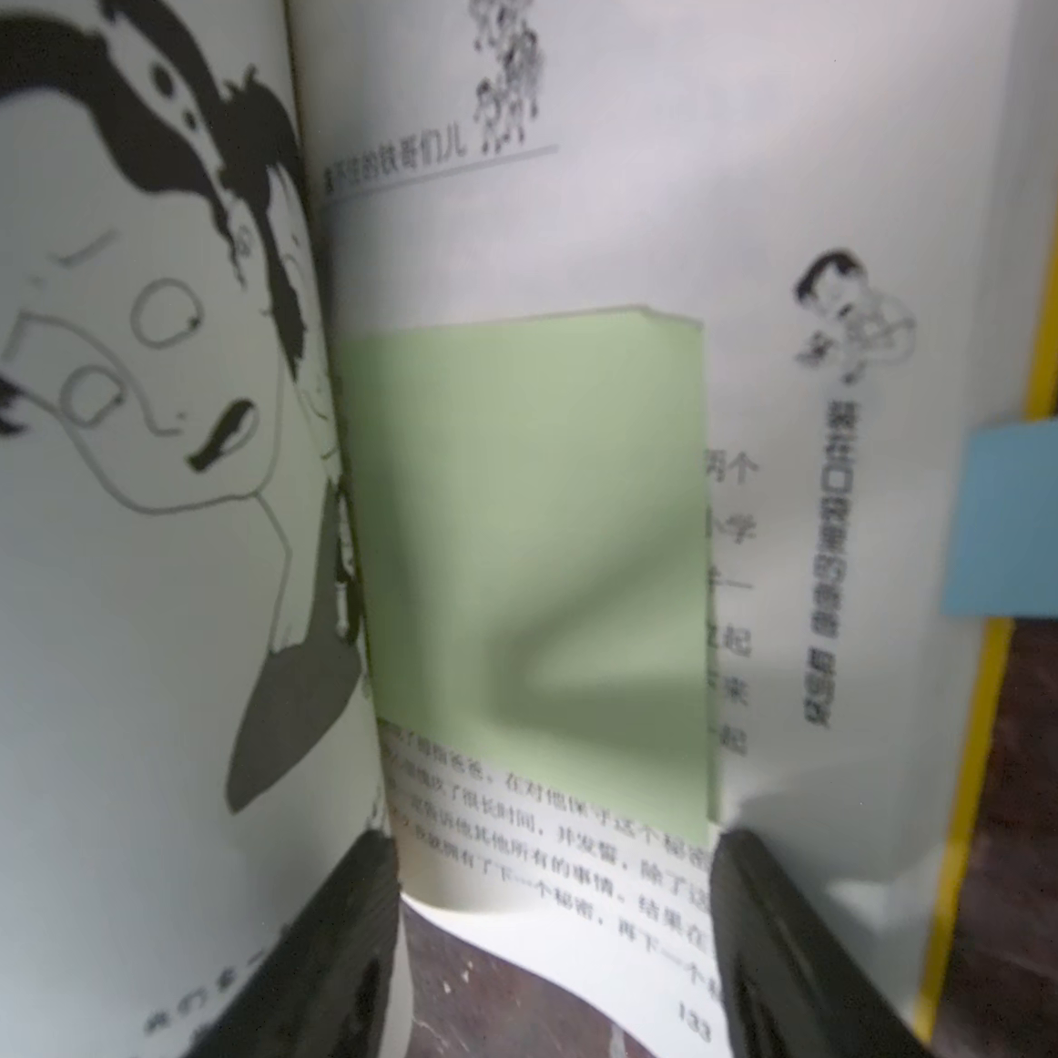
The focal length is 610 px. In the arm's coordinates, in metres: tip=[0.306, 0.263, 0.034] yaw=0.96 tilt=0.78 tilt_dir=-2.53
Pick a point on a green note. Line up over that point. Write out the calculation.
Green note: pixel (527, 560)
Where the gripper would land: (602, 824)
Error right in the picture: about -0.013 m
Error up in the picture: about 0.041 m
Picture right, in the arm's axes = (cos(yaw), sin(yaw)) = (cos(0.96), sin(0.96)) = (0.574, 0.819)
Picture up, in the arm's axes = (-sin(yaw), cos(yaw)) = (-0.819, 0.574)
Move = error right * picture right + error up * picture up = -0.013 * (0.574, 0.819) + 0.041 * (-0.819, 0.574) = (-0.041, 0.013) m
Target = tip + move = (0.306, 0.263) + (-0.041, 0.013) = (0.265, 0.276) m
Distance to move = sqrt((-0.041)^2 + 0.013^2) = 0.043 m
Already lined up (within 0.02 m)? 0.043 >= 0.02, so no
